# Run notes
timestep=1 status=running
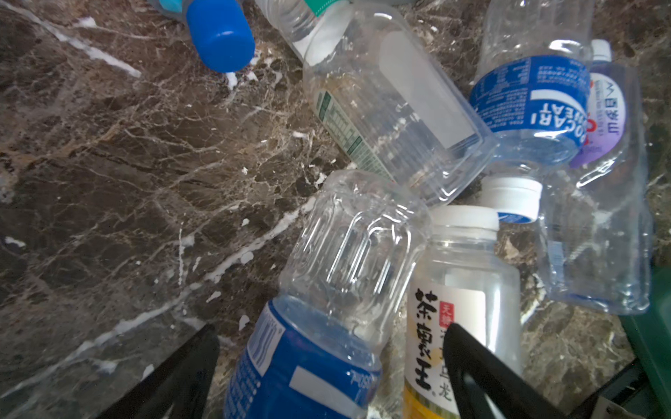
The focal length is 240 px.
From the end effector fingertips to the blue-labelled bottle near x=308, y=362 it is 1.0cm.
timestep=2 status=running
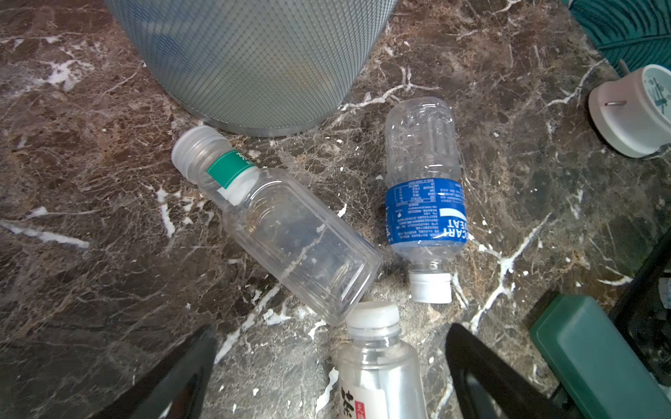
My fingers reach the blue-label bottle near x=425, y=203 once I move 7.6cm to the right, 0.6cm up and 9.8cm forward.
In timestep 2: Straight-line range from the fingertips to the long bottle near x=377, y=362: 8.1cm.
